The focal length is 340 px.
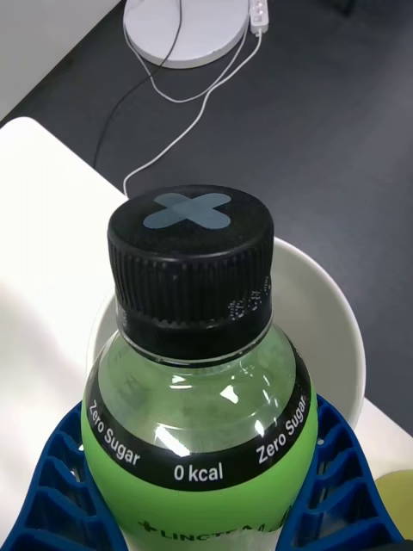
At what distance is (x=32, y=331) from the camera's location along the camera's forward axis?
50.8 cm

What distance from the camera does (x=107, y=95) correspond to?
149.0 cm

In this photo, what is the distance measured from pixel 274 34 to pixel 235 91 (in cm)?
35.2

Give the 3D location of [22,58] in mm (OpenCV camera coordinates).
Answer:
(-760, -930, 1409)

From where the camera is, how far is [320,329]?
29.4 centimetres

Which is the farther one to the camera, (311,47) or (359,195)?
(311,47)

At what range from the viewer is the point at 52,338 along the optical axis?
50.3cm

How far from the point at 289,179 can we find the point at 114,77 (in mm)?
930

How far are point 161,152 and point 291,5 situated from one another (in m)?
0.93

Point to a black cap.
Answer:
[191, 258]

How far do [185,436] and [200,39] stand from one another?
174.9 centimetres

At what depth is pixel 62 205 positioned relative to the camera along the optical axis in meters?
0.55

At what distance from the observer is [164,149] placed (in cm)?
138.7

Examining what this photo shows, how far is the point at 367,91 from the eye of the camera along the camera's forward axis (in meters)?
1.36

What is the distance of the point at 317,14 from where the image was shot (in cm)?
148.8

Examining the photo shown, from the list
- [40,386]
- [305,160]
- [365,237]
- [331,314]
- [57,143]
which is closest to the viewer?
[331,314]

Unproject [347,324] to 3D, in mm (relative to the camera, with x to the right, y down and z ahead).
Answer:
(108, 34, 253)
